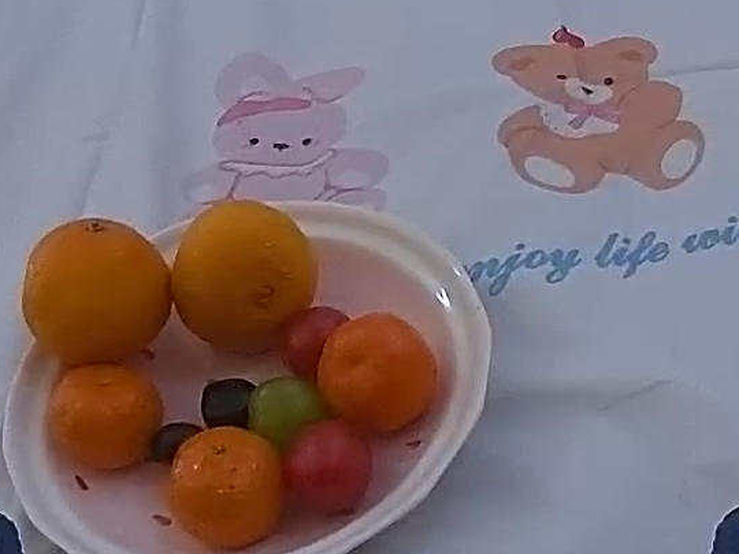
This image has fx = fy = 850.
To bring the dark small fruit seen at (x=229, y=396) to the plate seen at (x=372, y=266), is the motion to the right or to the left in the image?
=> right
If the plate seen at (x=372, y=266) marks the destination, how far should the small red tomato seen at (x=327, y=463) travel left/right, up/down and forward/back as the camera sees it? (in mm) Count right and up and forward as positive.
=> (+16, +67, +89)
From the plate seen at (x=372, y=266), is the dark small fruit seen at (x=229, y=396) down or up in the frame?
=> down
